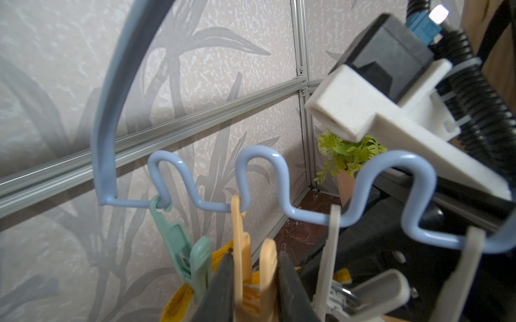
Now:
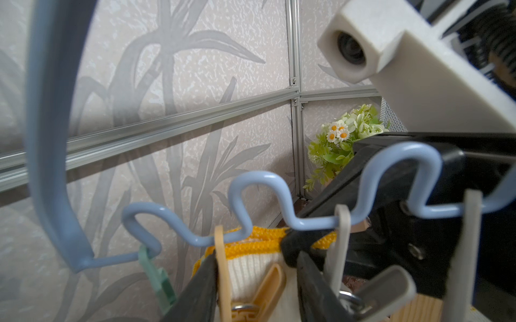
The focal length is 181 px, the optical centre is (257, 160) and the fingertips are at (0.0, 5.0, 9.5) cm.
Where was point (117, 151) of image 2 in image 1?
[133, 158]
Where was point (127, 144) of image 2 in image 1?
[142, 150]
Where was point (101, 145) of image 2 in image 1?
[118, 153]
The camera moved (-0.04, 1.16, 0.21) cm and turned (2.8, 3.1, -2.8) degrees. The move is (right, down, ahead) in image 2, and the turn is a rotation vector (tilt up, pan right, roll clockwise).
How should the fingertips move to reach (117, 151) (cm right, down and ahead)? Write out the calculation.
Same point in image 1: (133, 158)
Lens distortion: small
With the camera's turn undone = (133, 158) rotated by (-2.8, -3.1, 2.8) degrees = (118, 160)
Disparity in y = 160 − 151 = 9 px, too small to triangulate
Estimated depth ≈ 23.6 cm
Right of the camera = (x − centre x) × depth ÷ focal length = (117 − 257) × 23.6 ÷ 181 = -18.3 cm
Down from the camera = (y − centre y) × depth ÷ focal length = (151 − 160) × 23.6 ÷ 181 = -1.2 cm
Offset = (right, down, depth) − fingertips = (-18.3, -1.2, 23.6) − (0.0, 5.0, 9.5) = (-18.3, -6.2, 14.1) cm
If I closed now, would that point be between the fingertips? no
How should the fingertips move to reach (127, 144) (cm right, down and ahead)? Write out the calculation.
Same point in image 1: (142, 150)
Lens distortion: small
With the camera's turn undone = (142, 150) rotated by (-2.8, -3.1, 2.8) degrees = (128, 153)
Disparity in y = 153 − 144 = 9 px, too small to triangulate
Estimated depth ≈ 24.4 cm
Right of the camera ≈ -17.5 cm
Down from the camera ≈ -2.0 cm
Offset = (right, down, depth) − fingertips = (-17.5, -2.0, 24.4) − (0.0, 5.0, 9.5) = (-17.5, -7.0, 14.9) cm
If I closed now, would that point be between the fingertips? no
